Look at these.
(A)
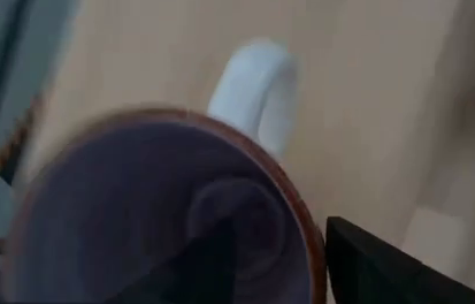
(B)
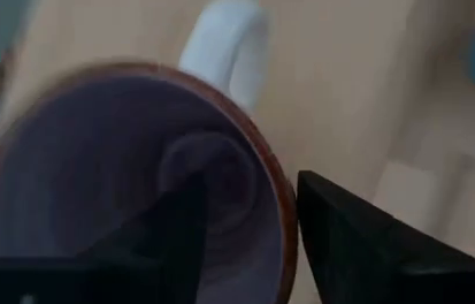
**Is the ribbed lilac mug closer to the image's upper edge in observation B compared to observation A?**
Yes

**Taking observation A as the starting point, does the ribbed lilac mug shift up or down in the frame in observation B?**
Up

